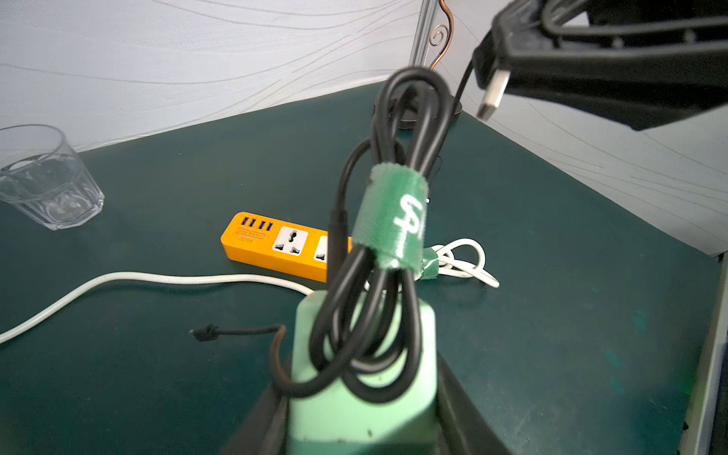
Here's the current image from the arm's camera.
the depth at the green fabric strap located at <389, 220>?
About 67 mm.

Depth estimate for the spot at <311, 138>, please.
That's 482 mm.

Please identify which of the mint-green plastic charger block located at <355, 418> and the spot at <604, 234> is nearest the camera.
The mint-green plastic charger block located at <355, 418> is in front.

